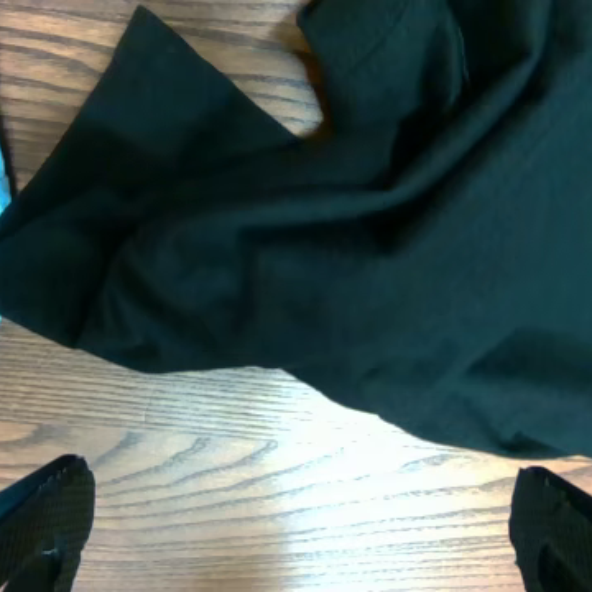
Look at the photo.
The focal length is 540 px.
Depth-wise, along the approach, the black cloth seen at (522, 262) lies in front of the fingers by 12 centimetres.
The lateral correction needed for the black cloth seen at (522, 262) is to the right.
